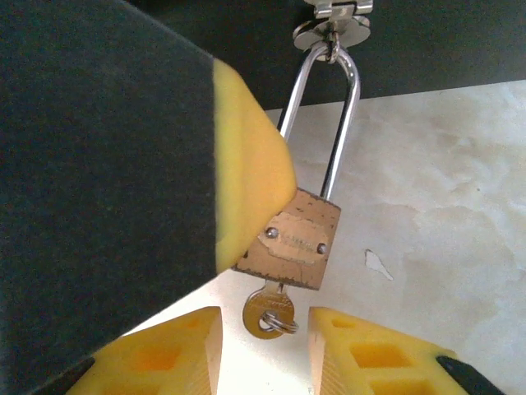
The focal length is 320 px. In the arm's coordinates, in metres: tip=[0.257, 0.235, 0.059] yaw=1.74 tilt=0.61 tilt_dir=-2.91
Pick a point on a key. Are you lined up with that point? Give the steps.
Key: at (269, 314)
Going straight down, the gripper lands at: (265, 323)
Gap right in the picture ~ 0.001 m
Gap up in the picture ~ 0.003 m
Picture right, in the arm's axes = (cos(yaw), sin(yaw)) = (cos(1.74), sin(1.74)) = (-0.168, 0.986)
Picture up, in the arm's axes = (-sin(yaw), cos(yaw)) = (-0.986, -0.168)
Move = gap right * picture right + gap up * picture up = 0.001 * (-0.168, 0.986) + 0.003 * (-0.986, -0.168) = (-0.003, 0.000) m
New position = tip + move = (0.257, 0.235) + (-0.003, 0.000) = (0.254, 0.235) m
Distance to move = sqrt((-0.003)**2 + 0.000**2) = 0.003 m
Lined up (within 0.02 m)? 0.003 < 0.02, so yes
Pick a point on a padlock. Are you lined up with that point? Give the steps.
Padlock: at (293, 240)
Going straight down, the gripper lands at: (265, 323)
Gap right in the picture ~ 0.008 m
Gap up in the picture ~ 0.024 m
Picture right, in the arm's axes = (cos(yaw), sin(yaw)) = (cos(1.74), sin(1.74)) = (-0.168, 0.986)
Picture up, in the arm's axes = (-sin(yaw), cos(yaw)) = (-0.986, -0.168)
Move = gap right * picture right + gap up * picture up = 0.008 * (-0.168, 0.986) + 0.024 * (-0.986, -0.168) = (-0.025, 0.004) m
New position = tip + move = (0.257, 0.235) + (-0.025, 0.004) = (0.232, 0.239) m
Distance to move = sqrt((-0.025)**2 + 0.004**2) = 0.025 m
Lined up (within 0.02 m)? 0.025 >= 0.02, so no
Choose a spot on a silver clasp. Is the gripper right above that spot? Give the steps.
Silver clasp: at (333, 30)
Going straight down, the gripper lands at: (265, 323)
Gap right in the picture ~ 0.021 m
Gap up in the picture ~ 0.085 m
Picture right, in the arm's axes = (cos(yaw), sin(yaw)) = (cos(1.74), sin(1.74)) = (-0.168, 0.986)
Picture up, in the arm's axes = (-sin(yaw), cos(yaw)) = (-0.986, -0.168)
Move = gap right * picture right + gap up * picture up = 0.021 * (-0.168, 0.986) + 0.085 * (-0.986, -0.168) = (-0.087, 0.006) m
New position = tip + move = (0.257, 0.235) + (-0.087, 0.006) = (0.170, 0.241) m
Distance to move = sqrt((-0.087)**2 + 0.006**2) = 0.087 m
Lined up (within 0.02 m)? 0.087 >= 0.02, so no
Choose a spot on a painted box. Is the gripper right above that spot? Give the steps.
Painted box: at (444, 42)
Going straight down, the gripper lands at: (265, 323)
Gap right in the picture ~ 0.067 m
Gap up in the picture ~ 0.098 m
Picture right, in the arm's axes = (cos(yaw), sin(yaw)) = (cos(1.74), sin(1.74)) = (-0.168, 0.986)
Picture up, in the arm's axes = (-sin(yaw), cos(yaw)) = (-0.986, -0.168)
Move = gap right * picture right + gap up * picture up = 0.067 * (-0.168, 0.986) + 0.098 * (-0.986, -0.168) = (-0.108, 0.050) m
New position = tip + move = (0.257, 0.235) + (-0.108, 0.050) = (0.149, 0.285) m
Distance to move = sqrt((-0.108)**2 + 0.050**2) = 0.119 m
Lined up (within 0.02 m)? 0.119 >= 0.02, so no
